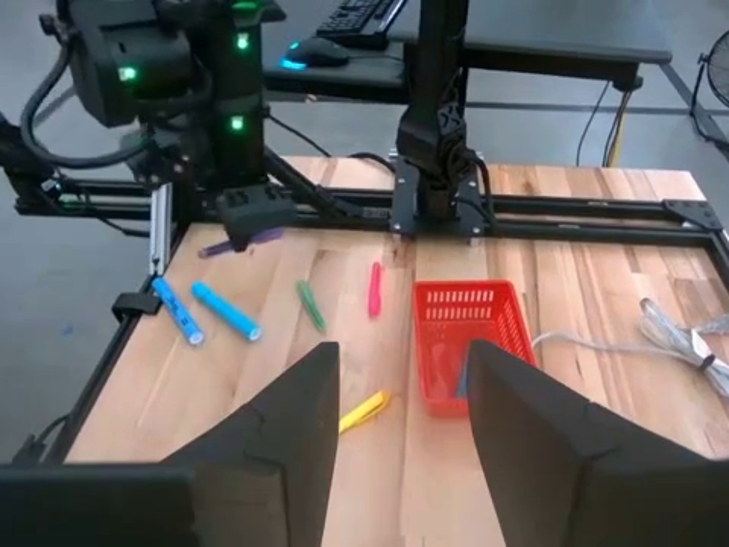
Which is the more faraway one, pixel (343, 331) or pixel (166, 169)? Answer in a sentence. My answer is pixel (343, 331).
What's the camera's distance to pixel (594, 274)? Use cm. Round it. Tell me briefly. About 64 centimeters from the camera.
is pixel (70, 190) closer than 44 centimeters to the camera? no
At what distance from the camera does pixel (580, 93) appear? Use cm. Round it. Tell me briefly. Depth: 276 centimeters.
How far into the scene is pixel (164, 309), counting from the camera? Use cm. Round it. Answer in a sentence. It's 62 centimeters away.
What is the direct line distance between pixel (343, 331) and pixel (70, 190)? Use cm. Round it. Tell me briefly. Just about 52 centimeters.
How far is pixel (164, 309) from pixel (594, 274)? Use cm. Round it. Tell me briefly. roughly 55 centimeters
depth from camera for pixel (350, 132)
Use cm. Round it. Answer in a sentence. It's about 237 centimeters away.
